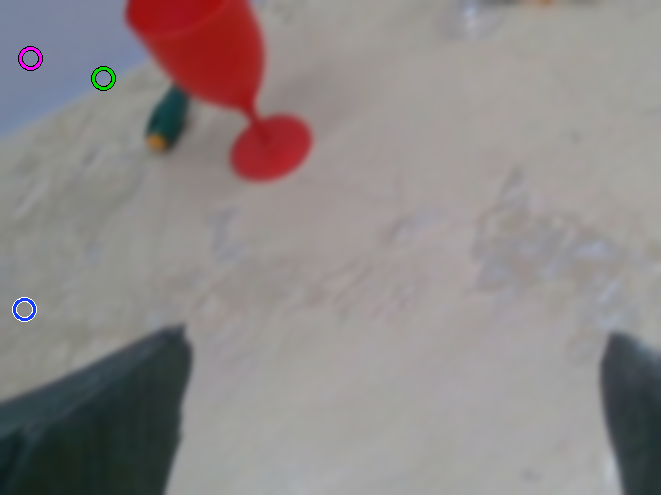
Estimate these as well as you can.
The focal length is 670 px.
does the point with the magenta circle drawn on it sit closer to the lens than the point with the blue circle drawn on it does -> no
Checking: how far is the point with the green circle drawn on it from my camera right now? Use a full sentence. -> From where the picture was taken, the point with the green circle drawn on it is about 72.8 centimeters away.
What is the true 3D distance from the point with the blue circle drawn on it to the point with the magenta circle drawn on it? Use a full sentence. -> The distance from the point with the blue circle drawn on it to the point with the magenta circle drawn on it is 26.2 centimeters.
